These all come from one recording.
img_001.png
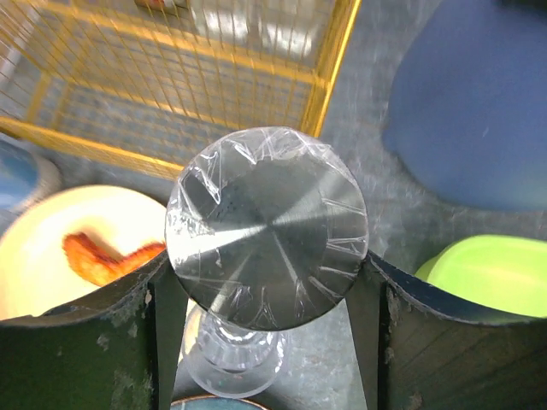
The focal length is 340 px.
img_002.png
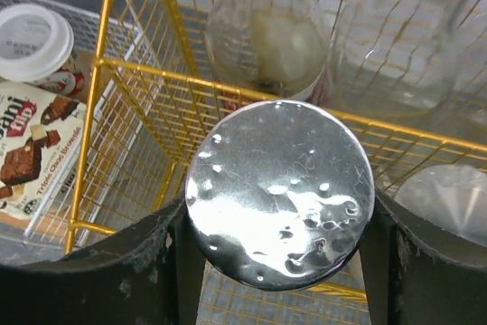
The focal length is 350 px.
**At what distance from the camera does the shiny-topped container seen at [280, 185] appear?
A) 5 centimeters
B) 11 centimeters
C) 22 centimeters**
B) 11 centimeters

